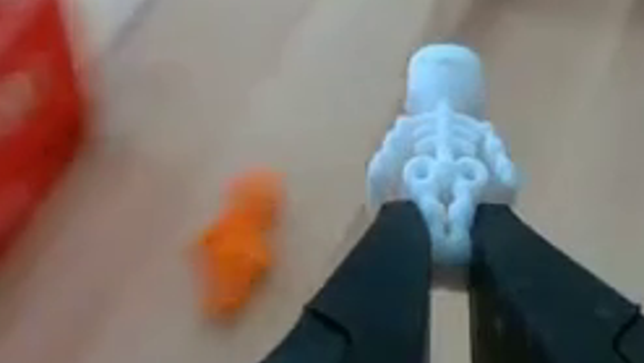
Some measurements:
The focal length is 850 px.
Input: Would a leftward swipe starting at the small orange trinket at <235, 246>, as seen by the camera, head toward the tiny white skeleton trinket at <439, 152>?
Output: no
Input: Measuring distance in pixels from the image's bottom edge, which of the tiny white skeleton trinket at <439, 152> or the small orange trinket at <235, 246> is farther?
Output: the tiny white skeleton trinket
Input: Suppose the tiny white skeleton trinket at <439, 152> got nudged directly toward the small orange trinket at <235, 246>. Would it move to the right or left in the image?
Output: left
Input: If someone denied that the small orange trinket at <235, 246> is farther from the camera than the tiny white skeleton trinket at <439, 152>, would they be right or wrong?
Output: wrong
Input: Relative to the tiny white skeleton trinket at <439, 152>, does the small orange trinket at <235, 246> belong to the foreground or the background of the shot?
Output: the background
